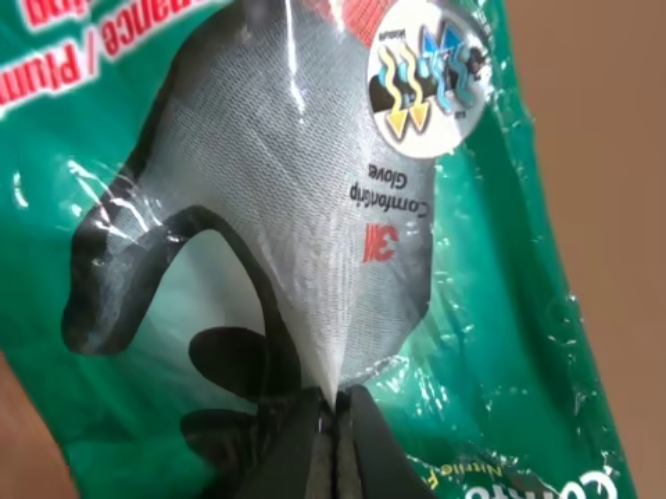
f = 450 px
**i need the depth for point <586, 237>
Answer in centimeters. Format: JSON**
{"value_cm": 47.8}

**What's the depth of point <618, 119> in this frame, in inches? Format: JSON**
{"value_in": 16.7}

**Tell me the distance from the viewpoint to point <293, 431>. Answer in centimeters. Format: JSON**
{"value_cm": 7.2}

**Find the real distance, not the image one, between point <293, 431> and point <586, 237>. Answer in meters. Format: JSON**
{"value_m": 0.494}

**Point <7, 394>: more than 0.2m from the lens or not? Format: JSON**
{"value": true}

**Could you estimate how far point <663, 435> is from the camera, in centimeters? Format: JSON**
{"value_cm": 50.8}

